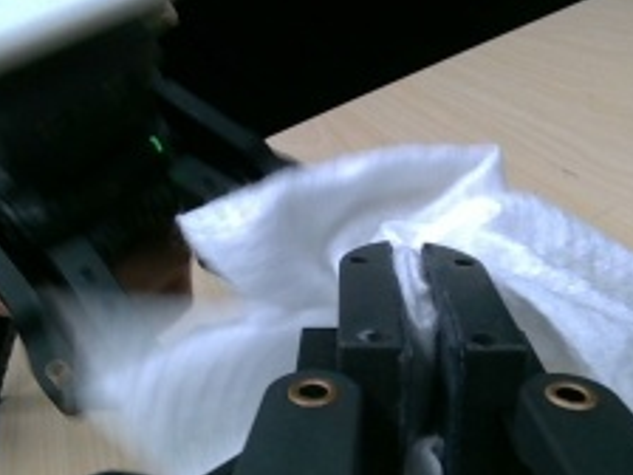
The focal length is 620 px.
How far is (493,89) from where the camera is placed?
479 millimetres

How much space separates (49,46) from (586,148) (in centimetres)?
33.3

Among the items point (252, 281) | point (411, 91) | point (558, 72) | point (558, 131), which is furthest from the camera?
point (411, 91)

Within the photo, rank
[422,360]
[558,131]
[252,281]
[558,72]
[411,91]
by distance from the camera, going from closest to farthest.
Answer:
[422,360] → [252,281] → [558,131] → [558,72] → [411,91]

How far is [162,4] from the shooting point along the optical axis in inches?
5.09

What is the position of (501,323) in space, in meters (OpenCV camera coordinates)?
(0.024, 0.011, 0.078)

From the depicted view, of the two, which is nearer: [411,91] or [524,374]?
[524,374]

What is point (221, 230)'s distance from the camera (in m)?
0.12

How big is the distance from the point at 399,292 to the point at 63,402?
0.09m

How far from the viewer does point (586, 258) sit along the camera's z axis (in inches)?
4.48

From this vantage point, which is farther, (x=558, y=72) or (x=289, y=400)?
(x=558, y=72)

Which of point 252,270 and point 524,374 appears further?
point 252,270

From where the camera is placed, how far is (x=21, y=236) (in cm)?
15.9

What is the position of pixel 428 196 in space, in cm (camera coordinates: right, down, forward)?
(2.5, -0.9, 13.9)

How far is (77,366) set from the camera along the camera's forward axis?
145mm

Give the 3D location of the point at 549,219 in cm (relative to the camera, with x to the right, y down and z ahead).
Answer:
(4.7, -0.4, 12.2)

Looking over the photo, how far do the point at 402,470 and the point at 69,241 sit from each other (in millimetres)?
115

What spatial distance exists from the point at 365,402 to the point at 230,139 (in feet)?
0.39

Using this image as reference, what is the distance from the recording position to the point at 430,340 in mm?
89

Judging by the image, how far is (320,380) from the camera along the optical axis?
0.07m

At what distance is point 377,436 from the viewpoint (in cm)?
7.4

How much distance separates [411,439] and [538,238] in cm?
5.3

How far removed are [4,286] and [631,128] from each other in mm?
361
